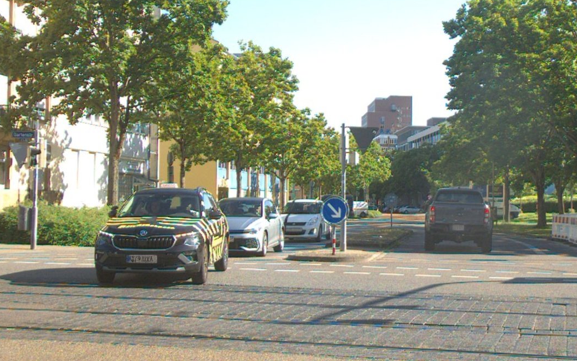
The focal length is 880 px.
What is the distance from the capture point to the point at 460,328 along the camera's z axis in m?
9.48

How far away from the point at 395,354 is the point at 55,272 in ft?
33.8

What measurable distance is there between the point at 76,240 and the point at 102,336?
2081 cm

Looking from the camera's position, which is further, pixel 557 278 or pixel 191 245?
pixel 557 278

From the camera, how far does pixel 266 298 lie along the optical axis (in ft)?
40.5

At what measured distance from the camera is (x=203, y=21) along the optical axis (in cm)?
3562

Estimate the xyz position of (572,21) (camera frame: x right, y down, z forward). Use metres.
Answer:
(13.62, -7.24, 41.44)

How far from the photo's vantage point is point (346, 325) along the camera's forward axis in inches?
382

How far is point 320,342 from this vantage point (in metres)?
8.64

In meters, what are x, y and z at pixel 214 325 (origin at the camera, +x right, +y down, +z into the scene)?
(-0.79, 1.48, 9.63)

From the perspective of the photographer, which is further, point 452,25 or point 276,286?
point 452,25

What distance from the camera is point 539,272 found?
17.6 m

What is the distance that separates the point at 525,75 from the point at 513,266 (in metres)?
22.0

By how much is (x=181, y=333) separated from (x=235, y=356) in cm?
144

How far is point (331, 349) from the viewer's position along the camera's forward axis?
316 inches

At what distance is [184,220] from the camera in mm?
14689

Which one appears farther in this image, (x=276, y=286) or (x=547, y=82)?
(x=547, y=82)

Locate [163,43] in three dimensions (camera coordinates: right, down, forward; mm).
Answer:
(-5441, -5669, 39035)

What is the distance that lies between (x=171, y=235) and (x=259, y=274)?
122 inches

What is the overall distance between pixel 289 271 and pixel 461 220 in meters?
9.12

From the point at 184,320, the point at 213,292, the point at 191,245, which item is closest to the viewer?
the point at 184,320

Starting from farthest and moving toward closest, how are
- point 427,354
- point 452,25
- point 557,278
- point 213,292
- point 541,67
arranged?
point 452,25
point 541,67
point 557,278
point 213,292
point 427,354

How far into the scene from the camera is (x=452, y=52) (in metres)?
53.1
